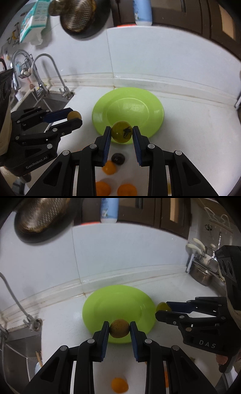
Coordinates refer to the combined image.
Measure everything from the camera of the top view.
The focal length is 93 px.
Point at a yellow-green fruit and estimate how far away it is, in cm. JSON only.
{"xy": [122, 132], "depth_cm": 10.8}
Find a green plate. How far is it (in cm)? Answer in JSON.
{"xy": [156, 114], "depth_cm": 25.7}
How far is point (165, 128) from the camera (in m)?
0.238
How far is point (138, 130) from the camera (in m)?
0.106
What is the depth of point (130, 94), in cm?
33.7
